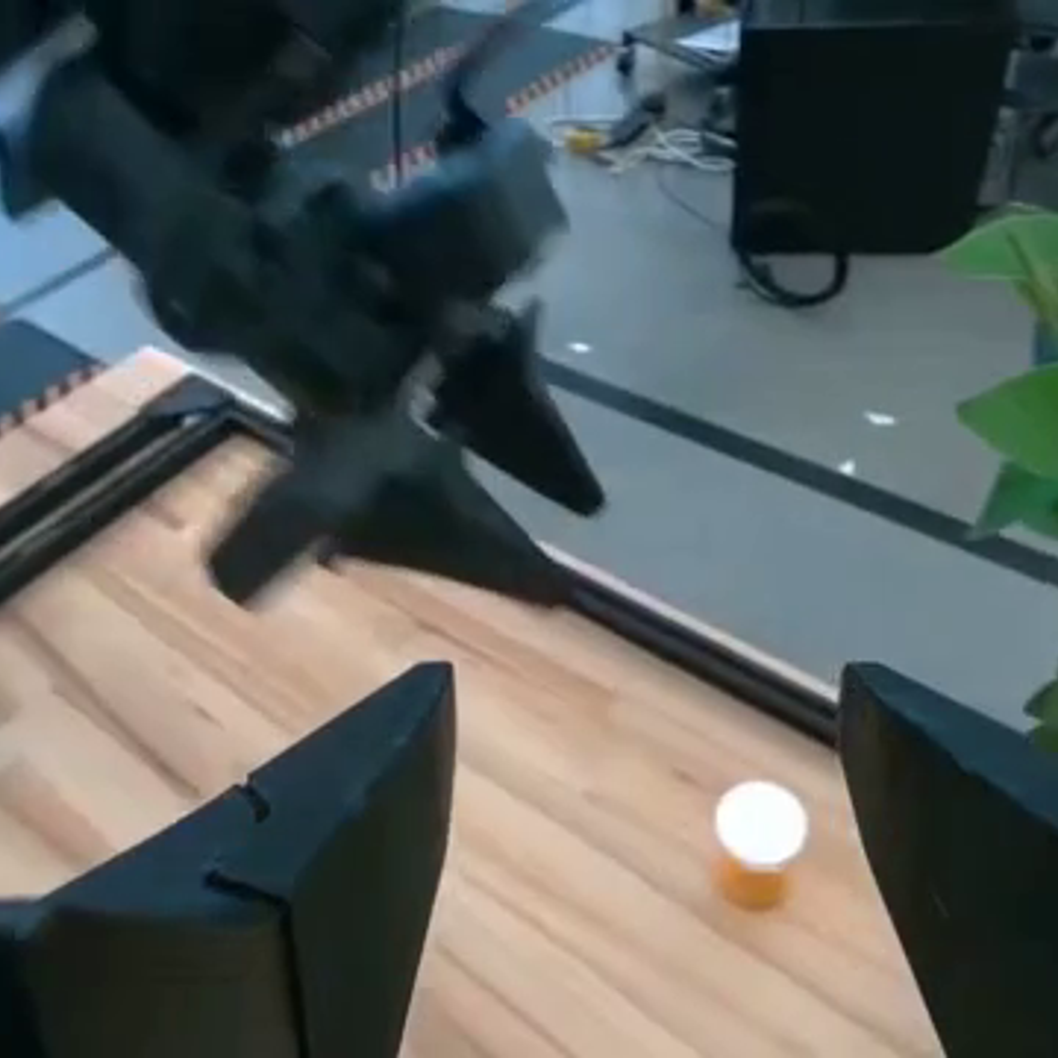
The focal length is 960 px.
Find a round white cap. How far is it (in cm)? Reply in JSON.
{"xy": [762, 824], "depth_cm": 47.5}
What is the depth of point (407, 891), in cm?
8.4
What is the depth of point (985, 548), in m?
1.766
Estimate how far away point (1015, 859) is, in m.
0.072
